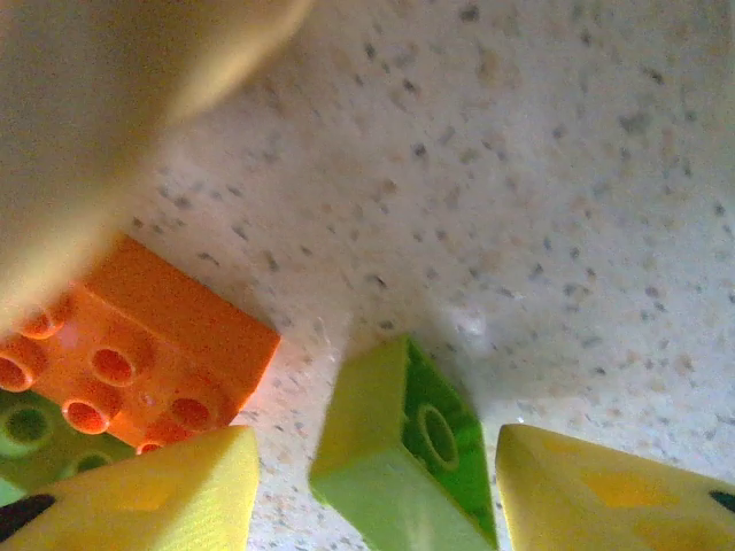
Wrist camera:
- Hauling the long lime green brick located at (399, 465) over to the orange brick located at (144, 356), which side of the long lime green brick located at (399, 465) is the trailing side, left or right?
- right
- Trading the positions of the orange brick located at (144, 356) and the long lime green brick located at (399, 465), which of them, the orange brick located at (144, 356) or the long lime green brick located at (399, 465), moves to the right?
- the orange brick
